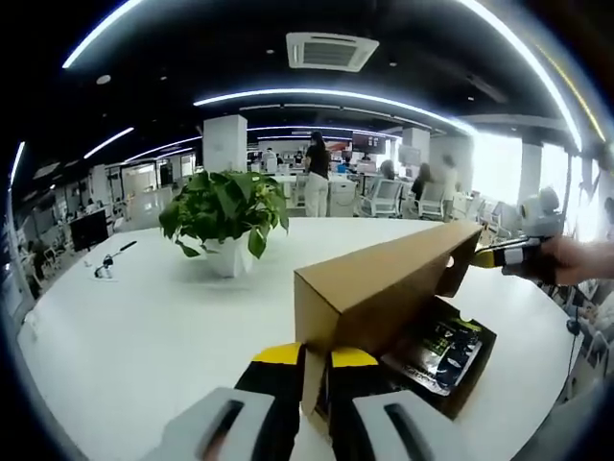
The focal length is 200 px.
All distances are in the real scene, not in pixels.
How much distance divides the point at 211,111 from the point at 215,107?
28.3cm

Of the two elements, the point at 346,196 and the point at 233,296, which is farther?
the point at 346,196

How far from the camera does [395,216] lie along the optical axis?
2.777 meters

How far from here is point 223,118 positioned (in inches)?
156.32

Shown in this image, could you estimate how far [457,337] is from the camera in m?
0.246

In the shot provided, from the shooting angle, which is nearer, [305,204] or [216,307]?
[216,307]

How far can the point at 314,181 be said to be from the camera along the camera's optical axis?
2.625 meters

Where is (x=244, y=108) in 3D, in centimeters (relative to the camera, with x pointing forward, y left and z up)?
(395.1, 181.6, 357.8)

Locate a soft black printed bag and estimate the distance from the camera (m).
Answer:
[436,346], 0.245 m

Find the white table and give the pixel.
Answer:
[145,337]

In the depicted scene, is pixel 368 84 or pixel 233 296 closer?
pixel 233 296

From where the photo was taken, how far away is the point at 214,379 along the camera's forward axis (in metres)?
0.251

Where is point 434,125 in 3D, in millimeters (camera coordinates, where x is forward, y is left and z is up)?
(3881, -3086, 3255)

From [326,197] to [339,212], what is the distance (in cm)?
35.7

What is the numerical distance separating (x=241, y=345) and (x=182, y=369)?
0.127 meters

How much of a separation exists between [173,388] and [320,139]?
113.22 inches

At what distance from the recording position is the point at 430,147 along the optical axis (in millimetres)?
4605

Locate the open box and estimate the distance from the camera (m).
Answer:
(460, 384), 0.177 m

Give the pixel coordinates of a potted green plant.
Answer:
[224,216]

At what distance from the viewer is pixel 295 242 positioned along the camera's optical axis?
76.2 centimetres

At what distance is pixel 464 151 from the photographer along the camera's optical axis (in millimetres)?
3518
